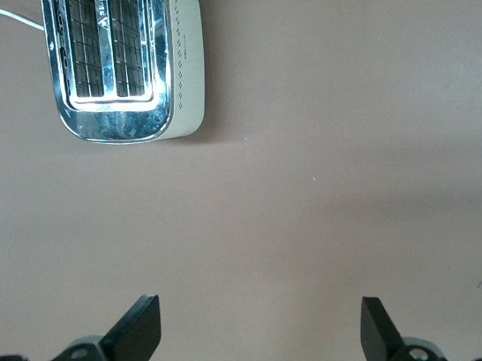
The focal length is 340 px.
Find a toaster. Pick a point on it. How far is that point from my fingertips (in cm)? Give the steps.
Where the fingertips would meet: pixel (260, 317), depth ≈ 16.4 cm
Toaster: pixel (124, 30), depth ≈ 43.6 cm
Ahead = object depth - fingertip depth = 43.6 - 16.4 = 27.2 cm
Right of the fingertips ≈ -19.1 cm
Down from the fingertips ≈ -26.5 cm
Straight-line distance = √(ahead² + right² + down²) = √(27.2² + (-19.1)² + (-26.5)²) = 42.5 cm
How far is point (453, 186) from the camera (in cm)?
60.0
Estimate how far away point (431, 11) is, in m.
0.549
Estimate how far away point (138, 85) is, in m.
0.449
